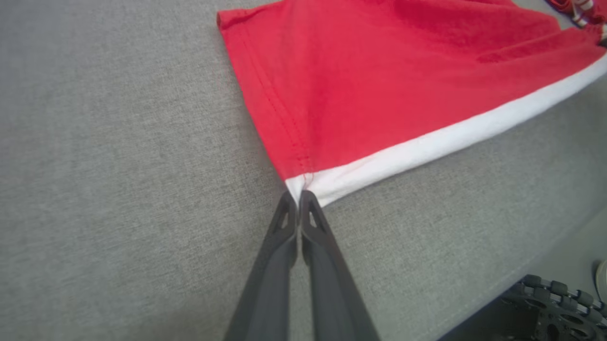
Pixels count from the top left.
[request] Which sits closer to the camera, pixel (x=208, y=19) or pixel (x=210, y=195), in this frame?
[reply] Pixel (x=210, y=195) is nearer.
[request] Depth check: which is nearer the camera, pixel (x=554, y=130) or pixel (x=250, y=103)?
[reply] Should be pixel (x=250, y=103).
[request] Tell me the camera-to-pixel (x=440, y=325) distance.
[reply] The camera is 133 mm from pixel (x=440, y=325).
